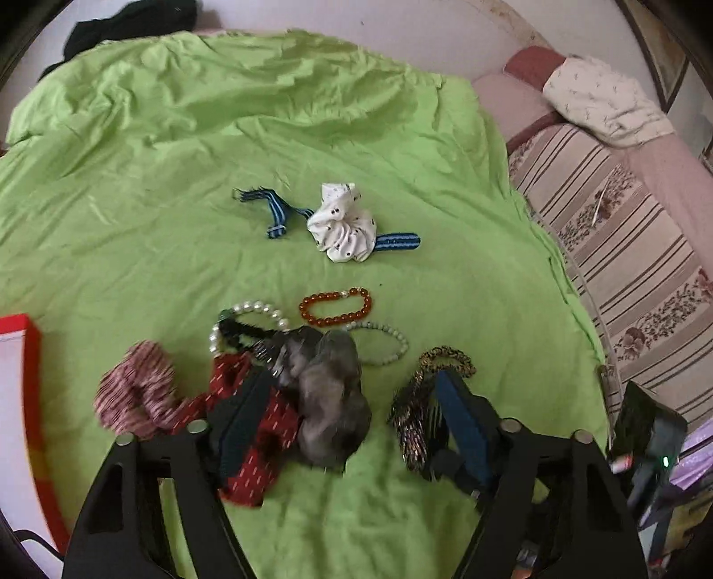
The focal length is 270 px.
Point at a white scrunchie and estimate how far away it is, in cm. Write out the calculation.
Pixel: (342, 230)
Opposite edges: (341, 183), (341, 262)
Span in pixels = 262 − 183 = 79 px
True span ≈ 8.0 cm
Depth = focal length × true span / span in pixels = 270 × 8.0 / 79 = 27.3 cm
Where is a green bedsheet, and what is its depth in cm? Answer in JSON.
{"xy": [127, 242], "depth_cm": 20.0}
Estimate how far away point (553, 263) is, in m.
0.449
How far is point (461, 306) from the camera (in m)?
0.311
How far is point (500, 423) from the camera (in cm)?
7.2
